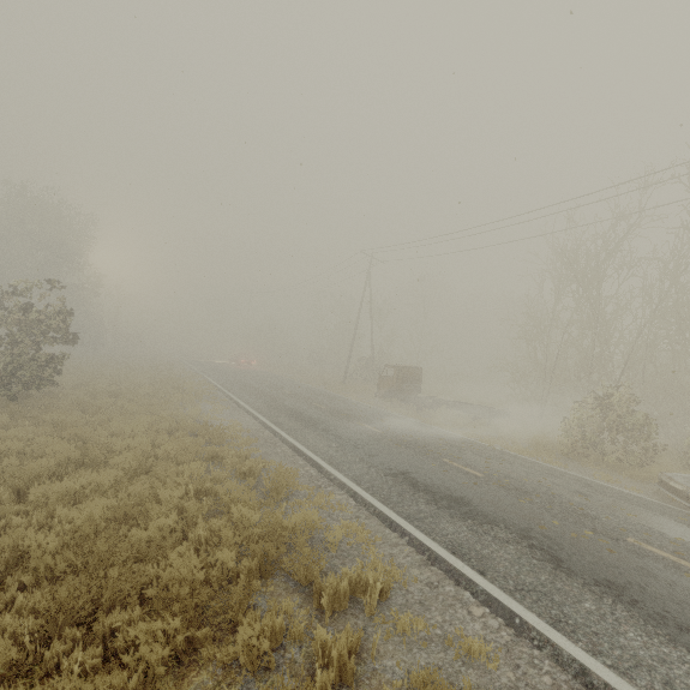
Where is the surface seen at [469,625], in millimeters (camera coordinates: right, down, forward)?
(1589, 3594, 4775)

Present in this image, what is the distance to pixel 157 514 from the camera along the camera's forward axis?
21.5 feet

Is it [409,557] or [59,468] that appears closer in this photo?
[409,557]

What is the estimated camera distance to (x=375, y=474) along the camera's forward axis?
9.72 metres

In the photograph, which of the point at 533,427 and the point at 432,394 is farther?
the point at 432,394

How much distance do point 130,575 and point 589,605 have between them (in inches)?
239

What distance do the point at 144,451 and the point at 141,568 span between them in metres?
4.94

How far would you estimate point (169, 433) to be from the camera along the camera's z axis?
42.7ft

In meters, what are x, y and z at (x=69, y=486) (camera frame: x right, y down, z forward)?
(-5.24, 2.71, 7.19)

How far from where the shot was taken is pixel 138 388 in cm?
2088

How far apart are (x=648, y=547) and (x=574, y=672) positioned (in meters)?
3.96

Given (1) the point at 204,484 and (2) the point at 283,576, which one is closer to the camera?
(2) the point at 283,576

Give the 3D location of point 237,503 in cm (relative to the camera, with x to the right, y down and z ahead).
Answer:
(-196, 290, 687)

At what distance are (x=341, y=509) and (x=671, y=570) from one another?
561 cm

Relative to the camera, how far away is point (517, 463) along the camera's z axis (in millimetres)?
11897

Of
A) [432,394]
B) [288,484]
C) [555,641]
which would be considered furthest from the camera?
[432,394]

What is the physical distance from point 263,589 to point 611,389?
14053mm

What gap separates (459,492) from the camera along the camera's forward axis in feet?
28.8

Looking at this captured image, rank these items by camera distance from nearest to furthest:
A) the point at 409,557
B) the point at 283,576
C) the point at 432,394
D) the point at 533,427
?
the point at 283,576, the point at 409,557, the point at 533,427, the point at 432,394

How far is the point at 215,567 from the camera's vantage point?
5.63m

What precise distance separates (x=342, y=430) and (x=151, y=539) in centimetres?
902

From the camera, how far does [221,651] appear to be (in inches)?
156
